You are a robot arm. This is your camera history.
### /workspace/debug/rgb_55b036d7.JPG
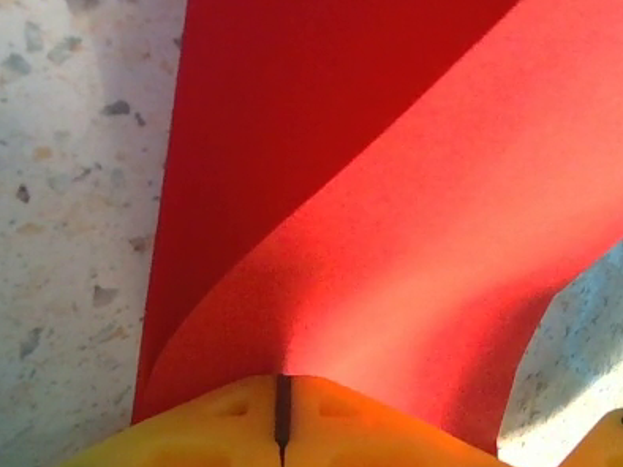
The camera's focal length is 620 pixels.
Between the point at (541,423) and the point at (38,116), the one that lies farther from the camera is the point at (541,423).
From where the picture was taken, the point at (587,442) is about 13.8 cm away.
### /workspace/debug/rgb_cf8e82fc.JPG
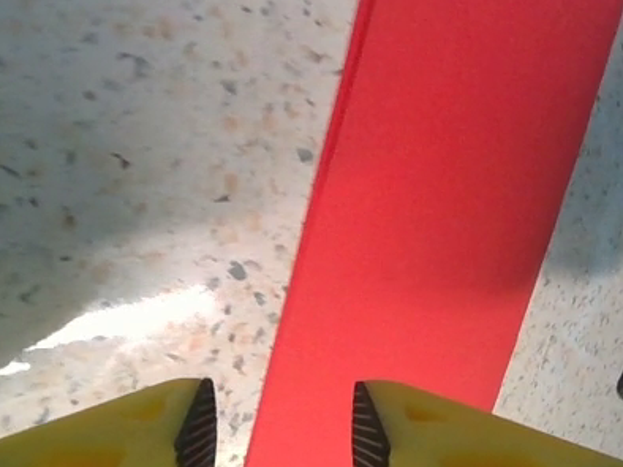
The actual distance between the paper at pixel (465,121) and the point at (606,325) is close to 15.0 cm.
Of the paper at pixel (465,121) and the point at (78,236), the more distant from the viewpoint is the paper at pixel (465,121).
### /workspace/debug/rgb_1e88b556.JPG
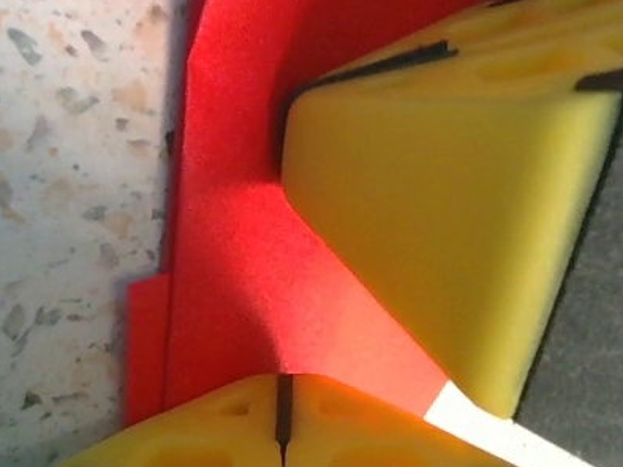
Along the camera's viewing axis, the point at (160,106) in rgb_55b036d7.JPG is 6.6 cm out.
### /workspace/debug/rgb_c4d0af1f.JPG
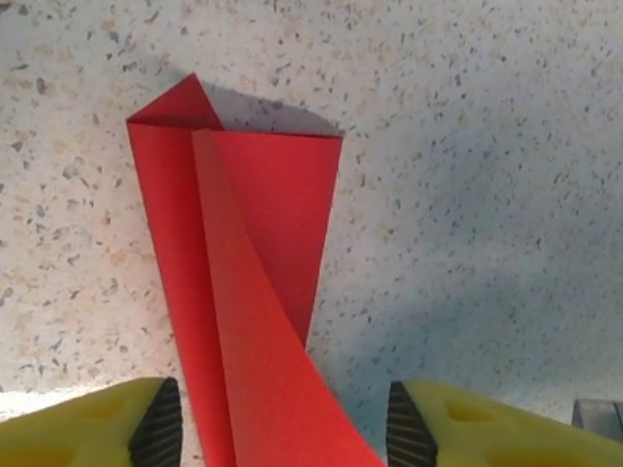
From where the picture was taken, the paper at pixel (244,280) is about 16.5 cm away.
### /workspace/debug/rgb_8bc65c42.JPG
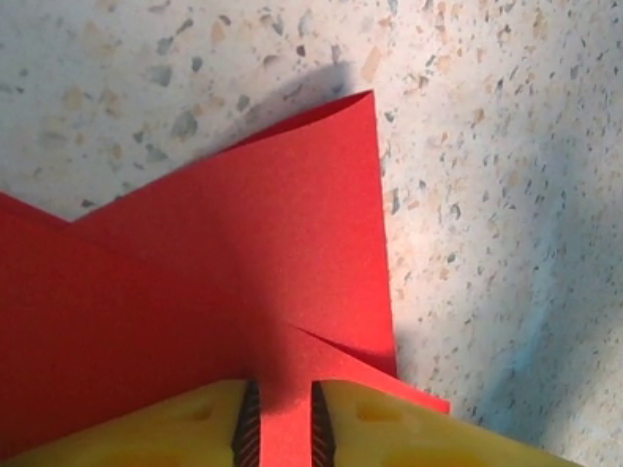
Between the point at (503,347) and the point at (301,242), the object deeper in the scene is the point at (503,347).
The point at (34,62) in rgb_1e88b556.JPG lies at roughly 5.8 cm from the camera.
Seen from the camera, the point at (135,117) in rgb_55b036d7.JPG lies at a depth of 6.4 cm.
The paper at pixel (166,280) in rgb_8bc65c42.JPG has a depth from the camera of 7.6 cm.
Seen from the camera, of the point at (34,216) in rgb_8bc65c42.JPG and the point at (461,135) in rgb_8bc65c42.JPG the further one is the point at (461,135) in rgb_8bc65c42.JPG.
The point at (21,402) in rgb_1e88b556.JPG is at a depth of 6.8 cm.
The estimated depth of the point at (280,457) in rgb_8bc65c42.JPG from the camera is 10.3 cm.
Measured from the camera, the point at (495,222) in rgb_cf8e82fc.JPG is 17.4 cm away.
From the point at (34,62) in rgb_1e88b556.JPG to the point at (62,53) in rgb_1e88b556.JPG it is 0.3 cm.
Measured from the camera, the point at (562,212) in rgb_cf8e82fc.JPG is 20.1 cm away.
